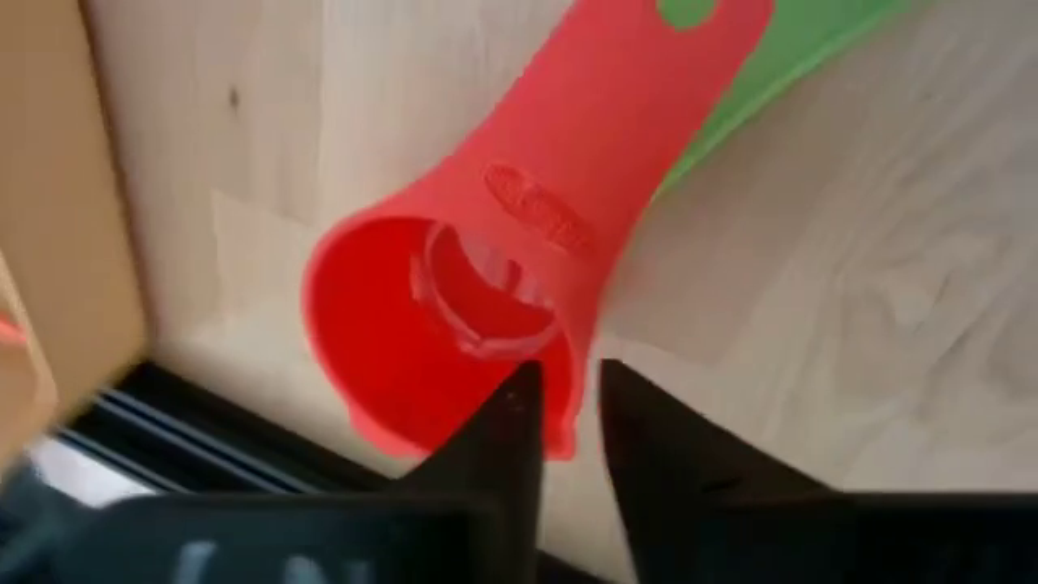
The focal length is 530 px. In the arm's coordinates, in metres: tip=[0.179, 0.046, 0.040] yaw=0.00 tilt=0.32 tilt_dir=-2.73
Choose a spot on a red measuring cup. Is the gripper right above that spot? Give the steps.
Red measuring cup: pixel (440, 326)
Going straight down, the gripper lands at: (611, 283)
Error right in the image ≈ -0.045 m
Error up in the image ≈ -0.009 m
Image right, in the arm's axes = (cos(yaw), sin(yaw)) = (cos(0.00), sin(0.00)) = (1.000, 0.000)
Image up, in the arm's axes = (-sin(yaw), cos(yaw)) = (0.000, 1.000)
Move = error right × image right + error up × image up = -0.045 × (1.000, 0.000) + (-0.009) × (0.000, 1.000) = (-0.045, -0.009) m
New position = tip + move = (0.179, 0.046) + (-0.045, -0.009) = (0.134, 0.037) m
Distance to move = √((-0.045)² + (-0.009)²) = 0.046 m
Lined up (within 0.02 m)? 0.046 ≥ 0.02, so no
